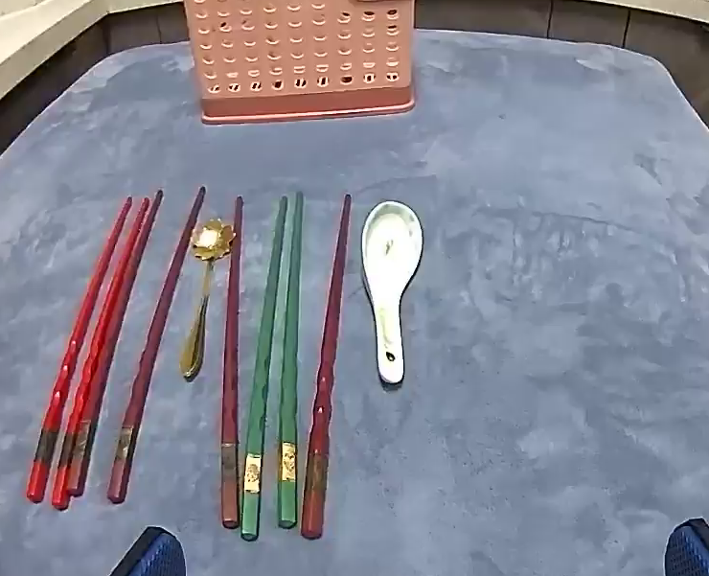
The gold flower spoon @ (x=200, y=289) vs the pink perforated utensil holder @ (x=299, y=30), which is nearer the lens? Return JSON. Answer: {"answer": "gold flower spoon"}
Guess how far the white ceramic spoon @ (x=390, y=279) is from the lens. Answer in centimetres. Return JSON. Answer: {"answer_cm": 33.1}
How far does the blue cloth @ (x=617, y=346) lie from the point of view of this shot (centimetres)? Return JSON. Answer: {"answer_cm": 29.4}
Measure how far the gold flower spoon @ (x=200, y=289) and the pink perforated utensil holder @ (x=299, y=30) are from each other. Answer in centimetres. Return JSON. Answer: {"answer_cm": 22.8}
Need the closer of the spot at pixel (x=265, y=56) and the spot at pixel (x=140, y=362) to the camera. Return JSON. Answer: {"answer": "spot at pixel (x=140, y=362)"}
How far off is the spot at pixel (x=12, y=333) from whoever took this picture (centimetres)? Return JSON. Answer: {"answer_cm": 33.6}
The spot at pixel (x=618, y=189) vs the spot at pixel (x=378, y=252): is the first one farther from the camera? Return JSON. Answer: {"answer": true}
